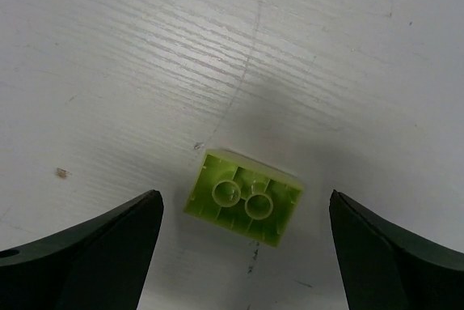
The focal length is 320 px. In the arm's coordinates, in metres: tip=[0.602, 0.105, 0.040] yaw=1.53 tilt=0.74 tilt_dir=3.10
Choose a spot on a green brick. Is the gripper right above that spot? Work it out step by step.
Green brick: at (239, 194)
Spot straight below the gripper: (245, 198)
Offset right in the image ≈ -0.002 m
Offset up in the image ≈ 0.003 m
Image right, in the arm's axes = (cos(yaw), sin(yaw)) = (cos(1.53), sin(1.53)) = (0.041, 0.999)
Image up, in the arm's axes = (-sin(yaw), cos(yaw)) = (-0.999, 0.041)
Move = offset right × image right + offset up × image up = -0.002 × (0.041, 0.999) + 0.003 × (-0.999, 0.041) = (-0.003, -0.002) m
Target = tip + move = (0.602, 0.105) + (-0.003, -0.002) = (0.599, 0.103) m
Length of the move = √((-0.003)² + (-0.002)²) = 0.004 m
Lined up (within 0.02 m)? 0.004 < 0.02, so yes
